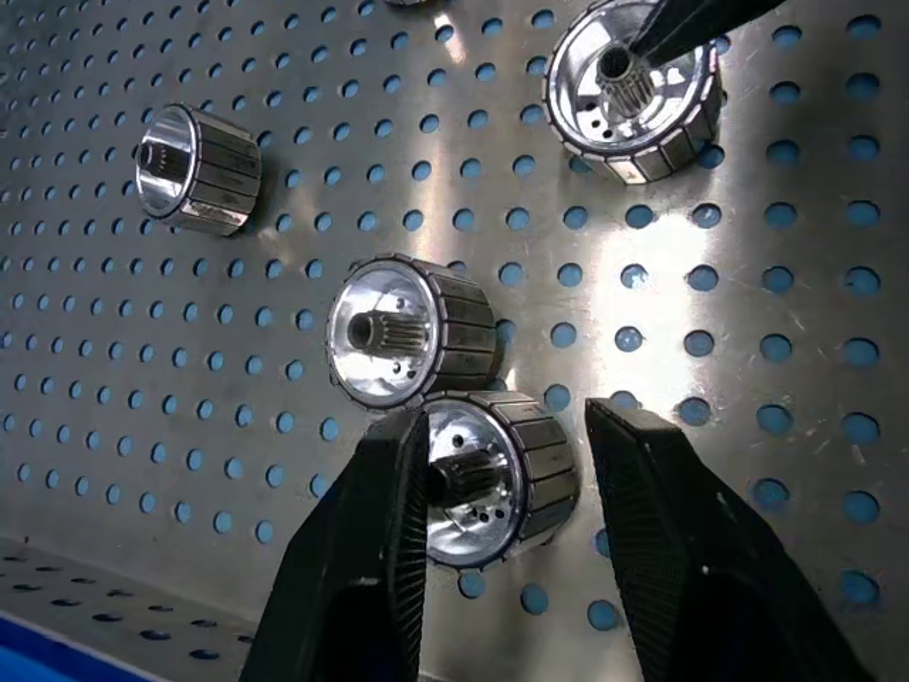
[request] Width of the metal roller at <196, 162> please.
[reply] 3.8 centimetres.
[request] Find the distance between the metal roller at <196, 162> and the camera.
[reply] 16.3 centimetres.
